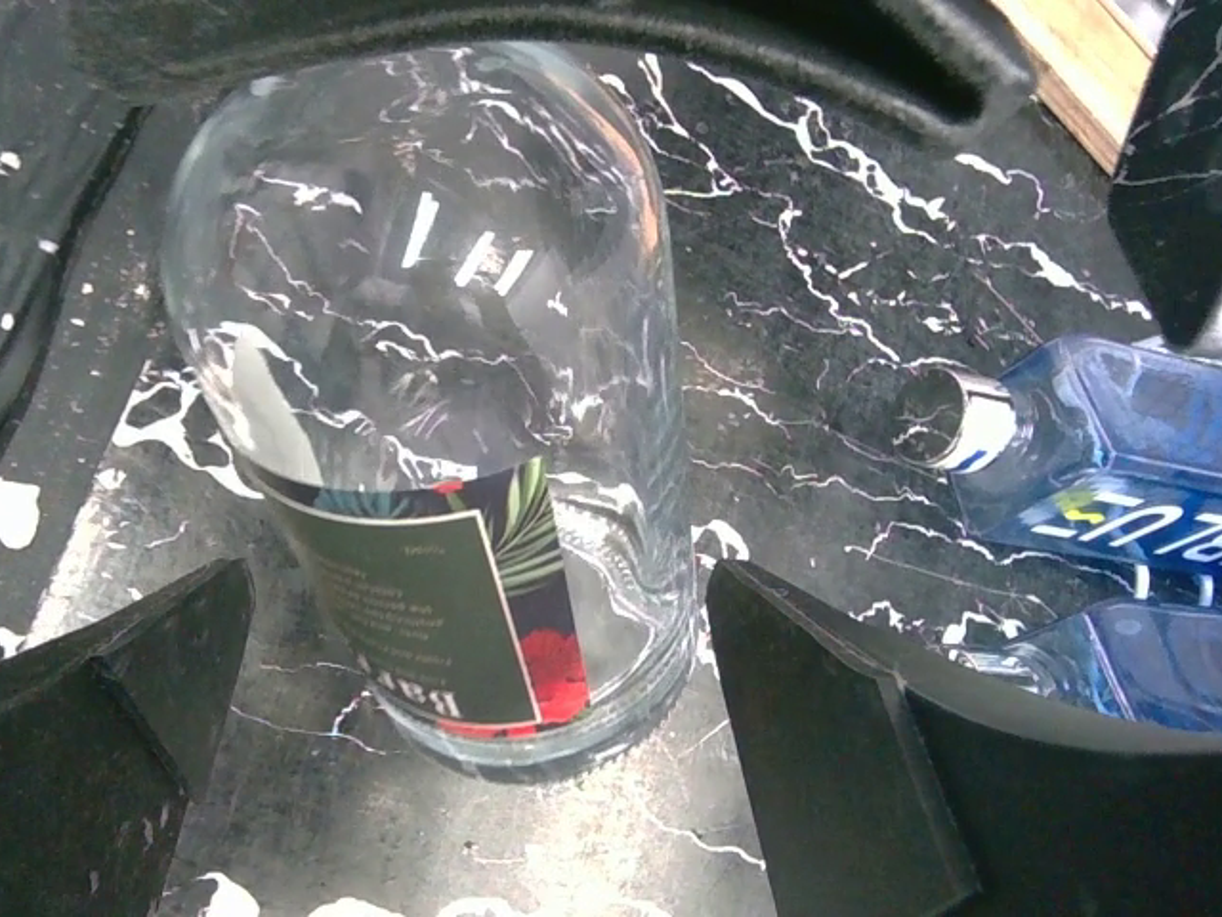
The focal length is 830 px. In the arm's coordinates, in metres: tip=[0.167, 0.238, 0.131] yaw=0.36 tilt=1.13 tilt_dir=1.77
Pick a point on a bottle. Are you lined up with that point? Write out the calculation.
Bottle: at (1114, 457)
Going straight down, the gripper lands at: (477, 572)
Offset right in the image ≈ 0.223 m
Offset up in the image ≈ 0.045 m
Image right, in the arm's axes = (cos(yaw), sin(yaw)) = (cos(0.36), sin(0.36)) = (0.936, 0.352)
Image up, in the arm's axes = (-sin(yaw), cos(yaw)) = (-0.352, 0.936)
Move = offset right × image right + offset up × image up = 0.223 × (0.936, 0.352) + 0.045 × (-0.352, 0.936) = (0.193, 0.121) m
Target = tip + move = (0.167, 0.238) + (0.193, 0.121) = (0.360, 0.359) m
Length of the move = √(0.193² + 0.121²) = 0.228 m
Lined up (within 0.02 m)? 0.228 ≥ 0.02, so no
